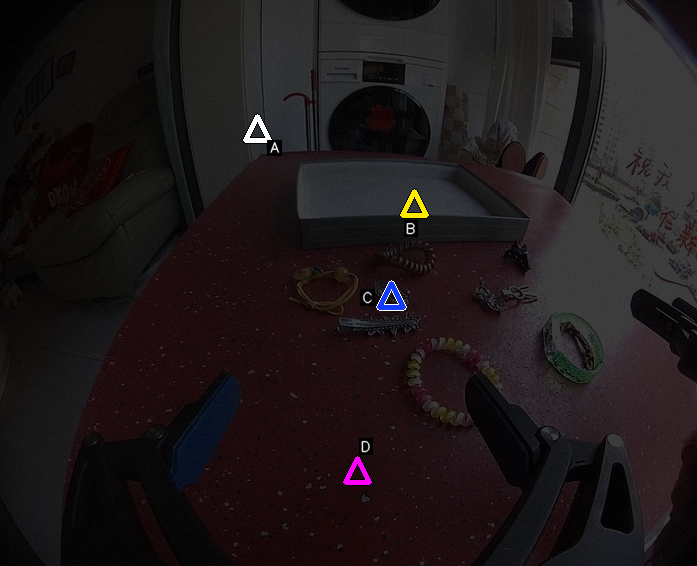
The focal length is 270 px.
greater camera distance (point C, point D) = point C
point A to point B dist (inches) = 38.6
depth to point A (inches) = 37.1
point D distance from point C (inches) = 5.5
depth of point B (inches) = 13.8
